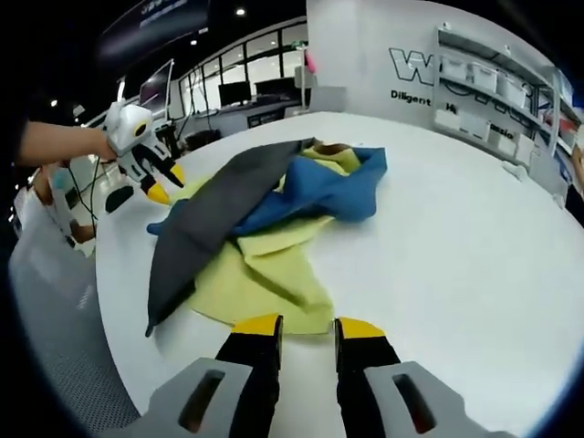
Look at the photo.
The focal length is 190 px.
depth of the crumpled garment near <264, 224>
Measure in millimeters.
180
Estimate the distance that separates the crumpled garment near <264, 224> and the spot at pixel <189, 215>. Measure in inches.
3.8
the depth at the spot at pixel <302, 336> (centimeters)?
12.1
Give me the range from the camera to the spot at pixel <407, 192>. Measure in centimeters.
25.9
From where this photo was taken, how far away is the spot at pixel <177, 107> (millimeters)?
4379
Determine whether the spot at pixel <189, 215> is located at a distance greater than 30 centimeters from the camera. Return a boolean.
false
